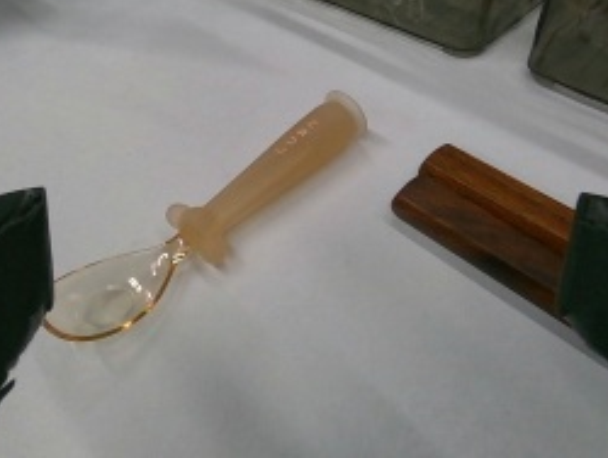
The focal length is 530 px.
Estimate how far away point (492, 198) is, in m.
0.16
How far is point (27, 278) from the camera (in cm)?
7.9
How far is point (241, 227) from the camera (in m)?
0.18
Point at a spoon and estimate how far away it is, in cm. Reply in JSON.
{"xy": [108, 293], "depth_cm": 17.2}
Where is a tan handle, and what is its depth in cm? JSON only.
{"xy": [312, 142], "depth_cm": 18.8}
